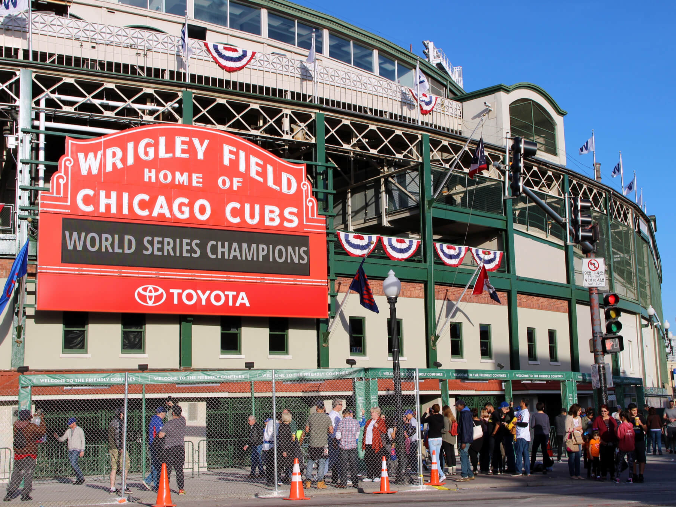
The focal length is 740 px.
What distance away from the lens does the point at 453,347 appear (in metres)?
32.6

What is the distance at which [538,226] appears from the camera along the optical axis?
128 ft

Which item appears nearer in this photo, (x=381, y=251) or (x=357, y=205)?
(x=381, y=251)

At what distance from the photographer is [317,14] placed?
4005 centimetres

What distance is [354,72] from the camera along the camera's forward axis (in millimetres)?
35930

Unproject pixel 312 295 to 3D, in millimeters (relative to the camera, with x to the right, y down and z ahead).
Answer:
(-930, 1564, 27612)

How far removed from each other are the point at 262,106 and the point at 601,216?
23925mm

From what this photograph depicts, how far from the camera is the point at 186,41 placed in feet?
94.7

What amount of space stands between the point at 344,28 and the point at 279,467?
3009 cm

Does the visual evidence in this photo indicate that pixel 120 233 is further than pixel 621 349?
Yes

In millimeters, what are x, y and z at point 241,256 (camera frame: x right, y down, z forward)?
(-3427, 100, 26527)

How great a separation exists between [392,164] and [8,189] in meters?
16.9

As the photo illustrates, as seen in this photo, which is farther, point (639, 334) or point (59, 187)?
point (639, 334)

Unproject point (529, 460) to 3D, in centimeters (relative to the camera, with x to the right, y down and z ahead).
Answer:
(569, 614, 2197)

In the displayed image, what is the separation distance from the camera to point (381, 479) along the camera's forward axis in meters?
15.4

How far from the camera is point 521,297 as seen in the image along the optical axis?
3589 cm

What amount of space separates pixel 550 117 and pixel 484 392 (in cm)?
1862

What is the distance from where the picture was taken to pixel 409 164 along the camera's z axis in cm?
3517

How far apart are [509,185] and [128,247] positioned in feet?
41.2

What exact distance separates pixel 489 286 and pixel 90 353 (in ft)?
52.3

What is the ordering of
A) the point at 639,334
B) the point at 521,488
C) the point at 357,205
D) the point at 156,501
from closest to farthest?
the point at 156,501 → the point at 521,488 → the point at 357,205 → the point at 639,334

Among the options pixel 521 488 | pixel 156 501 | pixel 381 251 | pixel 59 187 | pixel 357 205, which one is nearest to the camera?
pixel 156 501

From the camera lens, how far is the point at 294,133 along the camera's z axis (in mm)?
30250
